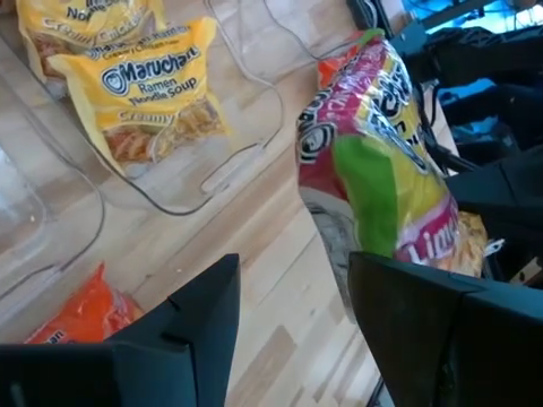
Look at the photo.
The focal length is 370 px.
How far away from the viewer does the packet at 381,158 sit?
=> 11.2 cm
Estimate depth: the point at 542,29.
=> 48.7 cm
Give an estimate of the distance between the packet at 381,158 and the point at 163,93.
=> 25.3 cm
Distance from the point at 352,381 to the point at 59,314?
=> 44.3 cm
